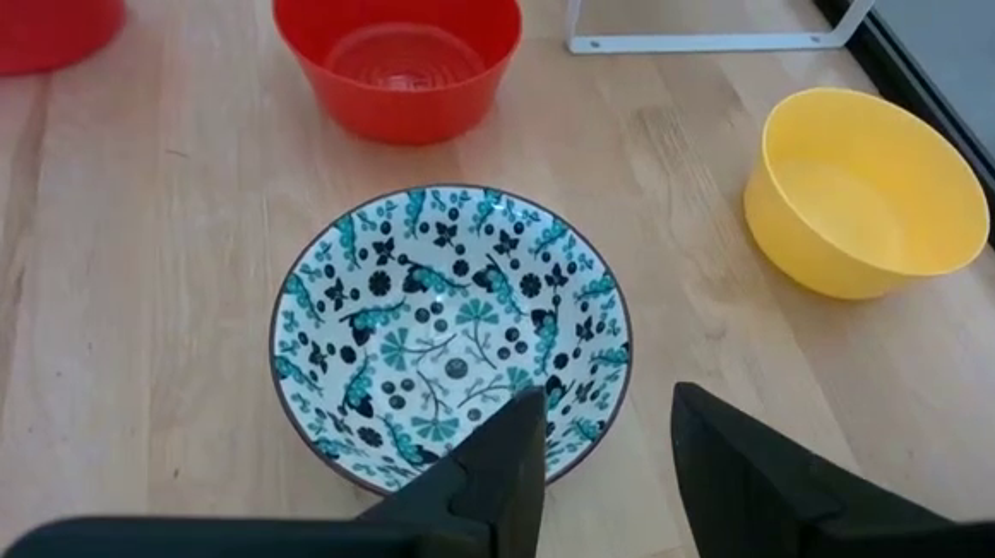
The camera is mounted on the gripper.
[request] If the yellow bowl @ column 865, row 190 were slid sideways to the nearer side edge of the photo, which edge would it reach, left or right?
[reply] right
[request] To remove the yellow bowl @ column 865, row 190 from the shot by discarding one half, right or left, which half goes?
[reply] right
